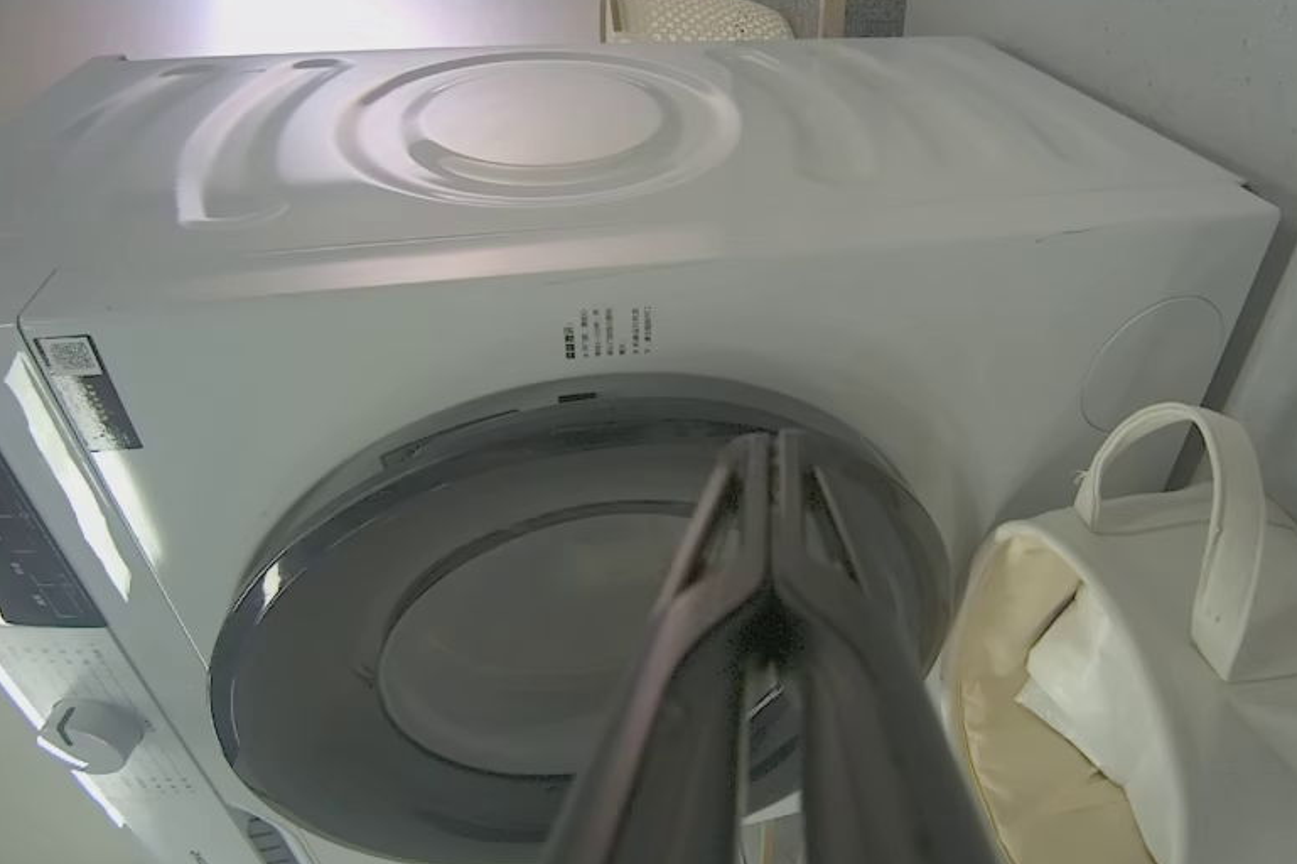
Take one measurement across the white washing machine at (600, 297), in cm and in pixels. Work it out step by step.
Physical span ≈ 80.0 cm
Endpoints: (24, 710), (960, 41)
Span in pixels = √((960 − 24)² + (710 − 41)²) = 1151 px
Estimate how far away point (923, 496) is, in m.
0.521
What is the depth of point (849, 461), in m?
0.454
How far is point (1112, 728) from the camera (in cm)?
55.5
